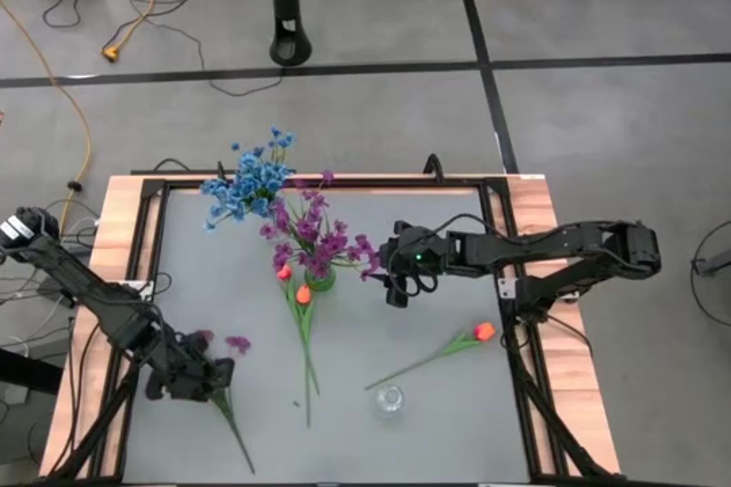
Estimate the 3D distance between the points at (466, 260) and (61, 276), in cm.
67.8
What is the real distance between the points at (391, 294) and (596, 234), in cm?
37.1
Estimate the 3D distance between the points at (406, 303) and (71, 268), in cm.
62.0
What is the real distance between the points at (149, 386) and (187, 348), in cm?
11.8
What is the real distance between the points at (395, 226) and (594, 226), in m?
0.36
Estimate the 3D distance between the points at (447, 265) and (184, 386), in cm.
49.6
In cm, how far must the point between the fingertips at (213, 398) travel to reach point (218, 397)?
2.6
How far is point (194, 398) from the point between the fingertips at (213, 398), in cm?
4.4
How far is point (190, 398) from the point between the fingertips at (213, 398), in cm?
5.4
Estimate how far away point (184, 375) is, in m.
0.69
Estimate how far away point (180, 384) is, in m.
0.69
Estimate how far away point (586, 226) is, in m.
0.69
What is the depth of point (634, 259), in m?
0.67
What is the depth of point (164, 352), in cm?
69.3
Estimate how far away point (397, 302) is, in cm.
87.6
